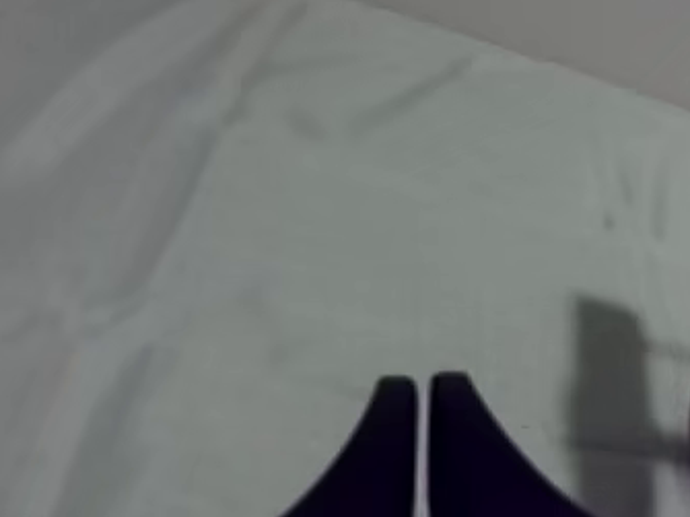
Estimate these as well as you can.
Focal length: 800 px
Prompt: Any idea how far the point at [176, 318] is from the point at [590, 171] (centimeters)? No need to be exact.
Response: 34

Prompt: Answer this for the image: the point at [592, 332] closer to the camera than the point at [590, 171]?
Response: yes

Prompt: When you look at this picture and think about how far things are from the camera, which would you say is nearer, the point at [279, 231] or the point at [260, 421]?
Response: point at [260, 421]

